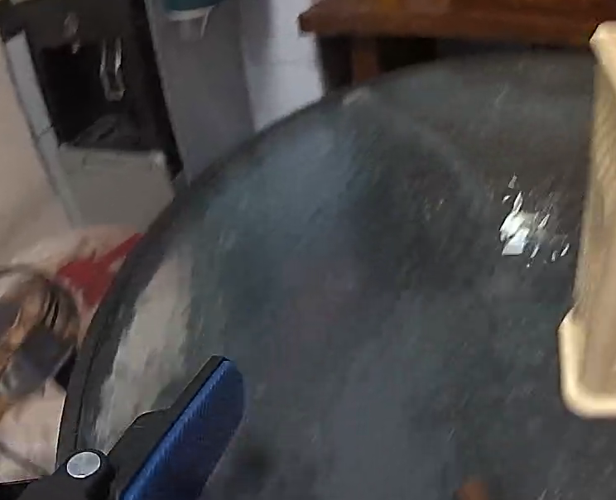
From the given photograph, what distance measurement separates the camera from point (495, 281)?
27.7 centimetres

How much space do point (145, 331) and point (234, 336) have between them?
0.201ft

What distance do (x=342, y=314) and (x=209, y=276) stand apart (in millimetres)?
97

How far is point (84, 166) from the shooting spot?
927 mm

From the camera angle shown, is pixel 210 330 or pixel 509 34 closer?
pixel 210 330

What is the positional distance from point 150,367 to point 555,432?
216mm

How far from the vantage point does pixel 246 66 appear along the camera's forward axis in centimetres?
98.3

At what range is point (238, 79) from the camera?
971 millimetres

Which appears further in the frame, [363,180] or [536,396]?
[363,180]

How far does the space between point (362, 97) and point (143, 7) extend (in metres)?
0.427

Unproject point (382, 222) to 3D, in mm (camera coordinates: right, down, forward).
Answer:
(49, -18, 336)

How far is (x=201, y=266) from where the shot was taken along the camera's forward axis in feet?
1.107

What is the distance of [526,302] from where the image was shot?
0.259 metres

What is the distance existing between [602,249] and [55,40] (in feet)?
2.966

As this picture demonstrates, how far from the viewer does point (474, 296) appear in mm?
272

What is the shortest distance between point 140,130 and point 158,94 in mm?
89

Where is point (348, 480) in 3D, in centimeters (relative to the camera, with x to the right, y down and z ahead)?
(1.3, 10.1, 20.8)

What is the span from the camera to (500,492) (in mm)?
185

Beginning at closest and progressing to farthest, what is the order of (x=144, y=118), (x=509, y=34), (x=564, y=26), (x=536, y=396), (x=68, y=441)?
1. (x=536, y=396)
2. (x=68, y=441)
3. (x=564, y=26)
4. (x=509, y=34)
5. (x=144, y=118)

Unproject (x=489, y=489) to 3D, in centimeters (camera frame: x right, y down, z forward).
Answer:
(7.0, 10.3, 18.8)

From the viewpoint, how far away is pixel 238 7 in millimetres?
900

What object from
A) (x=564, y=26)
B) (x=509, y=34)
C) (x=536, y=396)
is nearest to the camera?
(x=536, y=396)

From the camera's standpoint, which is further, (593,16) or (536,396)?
(593,16)
